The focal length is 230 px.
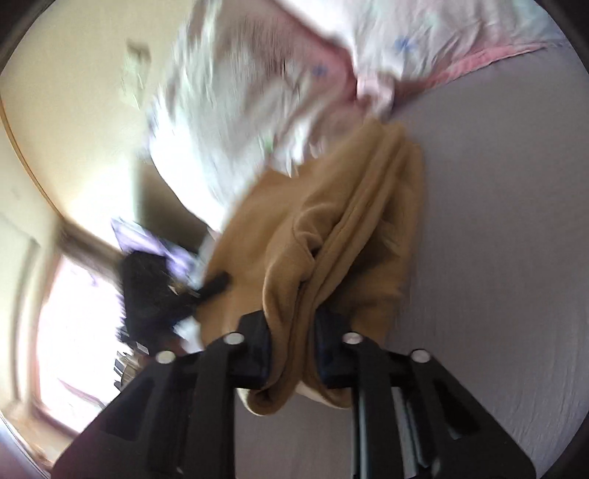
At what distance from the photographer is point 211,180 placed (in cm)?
44.1

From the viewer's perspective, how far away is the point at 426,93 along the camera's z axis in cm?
19.0

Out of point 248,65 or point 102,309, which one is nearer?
point 248,65

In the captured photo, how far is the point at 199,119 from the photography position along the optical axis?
316 millimetres

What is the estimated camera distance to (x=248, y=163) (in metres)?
0.385

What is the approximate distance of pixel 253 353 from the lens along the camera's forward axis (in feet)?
0.246

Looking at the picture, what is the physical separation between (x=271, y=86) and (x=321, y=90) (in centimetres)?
7.0

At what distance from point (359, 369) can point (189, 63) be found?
399mm

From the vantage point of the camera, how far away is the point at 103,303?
2224 mm

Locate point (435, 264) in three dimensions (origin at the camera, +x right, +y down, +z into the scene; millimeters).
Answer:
(109, 16, 150)

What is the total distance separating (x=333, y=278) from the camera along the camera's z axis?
0.108m

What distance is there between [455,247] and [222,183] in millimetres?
426

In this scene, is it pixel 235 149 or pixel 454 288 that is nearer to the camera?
pixel 454 288

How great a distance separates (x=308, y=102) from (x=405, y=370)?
1.065ft

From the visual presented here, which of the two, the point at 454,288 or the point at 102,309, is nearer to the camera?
the point at 454,288

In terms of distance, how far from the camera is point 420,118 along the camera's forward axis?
0.194 metres

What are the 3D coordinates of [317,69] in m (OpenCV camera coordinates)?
(0.033, -0.239, 0.242)

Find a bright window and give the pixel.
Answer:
(73, 331)
